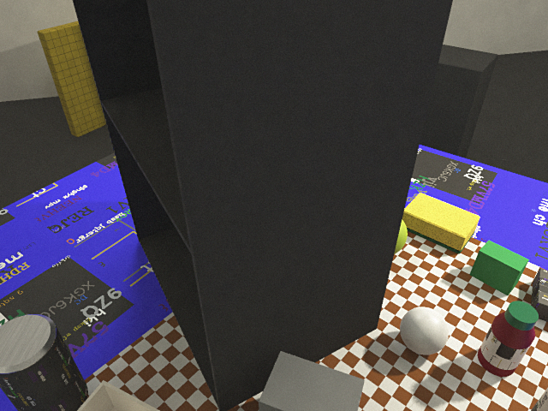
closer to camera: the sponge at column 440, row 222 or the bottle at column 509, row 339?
The bottle

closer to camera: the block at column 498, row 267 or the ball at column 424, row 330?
The ball

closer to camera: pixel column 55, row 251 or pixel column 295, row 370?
Pixel column 295, row 370

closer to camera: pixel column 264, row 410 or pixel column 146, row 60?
Pixel column 264, row 410

